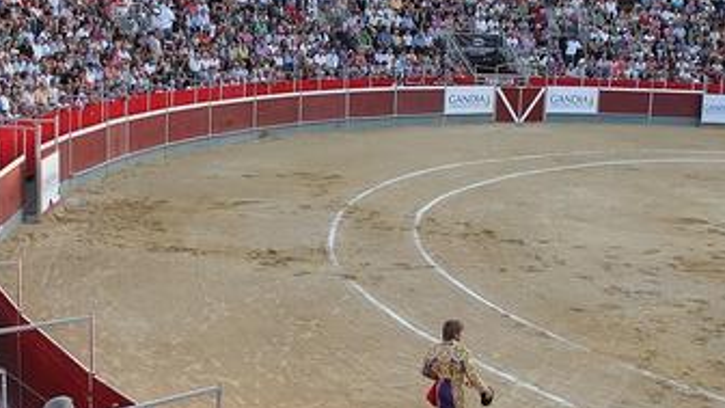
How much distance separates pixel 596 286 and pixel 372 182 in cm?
968

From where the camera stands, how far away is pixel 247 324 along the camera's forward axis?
16.4 metres

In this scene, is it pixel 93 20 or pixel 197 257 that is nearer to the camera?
pixel 197 257

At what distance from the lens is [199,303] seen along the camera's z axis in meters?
17.3

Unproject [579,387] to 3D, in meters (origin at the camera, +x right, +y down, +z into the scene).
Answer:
(2.39, 2.02, 14.34)

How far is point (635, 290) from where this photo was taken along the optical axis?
745 inches

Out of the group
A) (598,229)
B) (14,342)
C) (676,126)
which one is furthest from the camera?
(676,126)

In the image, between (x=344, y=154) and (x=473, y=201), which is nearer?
(x=473, y=201)

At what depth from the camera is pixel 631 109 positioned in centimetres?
4237

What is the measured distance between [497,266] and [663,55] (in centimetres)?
2792

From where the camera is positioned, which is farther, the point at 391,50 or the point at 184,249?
the point at 391,50

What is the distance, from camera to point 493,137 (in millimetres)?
37155

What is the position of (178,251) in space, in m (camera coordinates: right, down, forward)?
(-2.95, 0.76, 20.45)

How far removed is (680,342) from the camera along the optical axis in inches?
641

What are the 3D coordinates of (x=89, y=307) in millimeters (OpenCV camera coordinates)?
(-3608, 1370, 16840)

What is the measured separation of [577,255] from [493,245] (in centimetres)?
146

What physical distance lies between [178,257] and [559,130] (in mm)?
21472

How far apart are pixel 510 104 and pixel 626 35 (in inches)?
324

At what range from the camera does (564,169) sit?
30900 millimetres

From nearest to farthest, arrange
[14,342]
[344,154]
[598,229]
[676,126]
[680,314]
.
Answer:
[14,342]
[680,314]
[598,229]
[344,154]
[676,126]

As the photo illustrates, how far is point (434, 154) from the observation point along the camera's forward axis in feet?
108

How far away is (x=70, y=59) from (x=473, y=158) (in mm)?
10398

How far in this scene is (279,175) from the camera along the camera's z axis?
28500 millimetres
